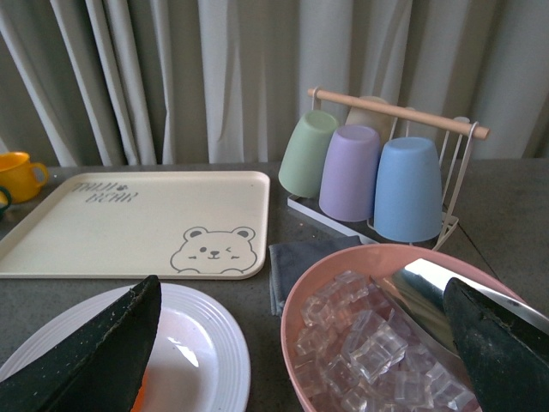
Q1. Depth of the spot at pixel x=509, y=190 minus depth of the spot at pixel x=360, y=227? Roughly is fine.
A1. Roughly 11 cm.

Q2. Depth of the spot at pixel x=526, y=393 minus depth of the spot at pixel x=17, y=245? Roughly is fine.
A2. Roughly -42 cm.

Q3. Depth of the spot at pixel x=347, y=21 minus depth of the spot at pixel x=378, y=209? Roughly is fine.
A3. Roughly 12 cm.

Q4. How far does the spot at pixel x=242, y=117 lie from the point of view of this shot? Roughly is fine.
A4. Roughly 63 cm.

